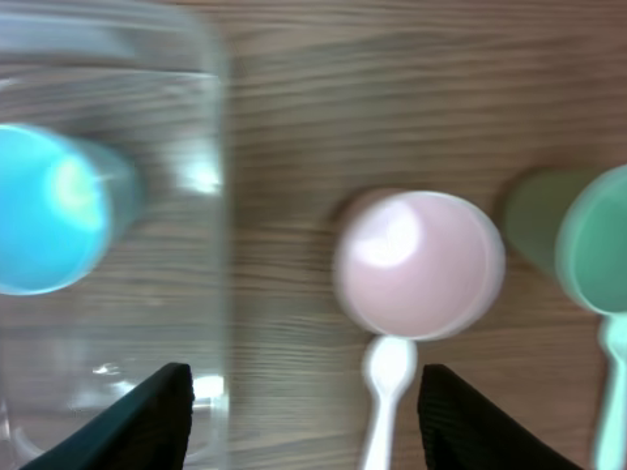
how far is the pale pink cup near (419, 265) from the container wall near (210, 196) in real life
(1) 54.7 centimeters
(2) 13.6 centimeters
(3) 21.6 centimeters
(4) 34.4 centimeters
(2) 13.6 centimeters
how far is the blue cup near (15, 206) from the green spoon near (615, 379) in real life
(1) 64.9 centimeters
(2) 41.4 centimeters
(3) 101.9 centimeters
(2) 41.4 centimeters
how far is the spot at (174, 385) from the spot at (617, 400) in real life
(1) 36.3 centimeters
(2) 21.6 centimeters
(1) 36.3 centimeters
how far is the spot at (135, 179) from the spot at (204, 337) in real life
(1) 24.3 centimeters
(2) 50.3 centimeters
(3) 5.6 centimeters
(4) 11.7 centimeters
(4) 11.7 centimeters
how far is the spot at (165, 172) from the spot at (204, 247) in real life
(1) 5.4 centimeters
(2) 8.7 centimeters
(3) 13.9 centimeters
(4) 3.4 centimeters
(1) 5.4 centimeters
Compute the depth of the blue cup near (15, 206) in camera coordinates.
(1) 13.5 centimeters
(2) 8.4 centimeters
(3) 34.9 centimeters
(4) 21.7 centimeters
(4) 21.7 centimeters
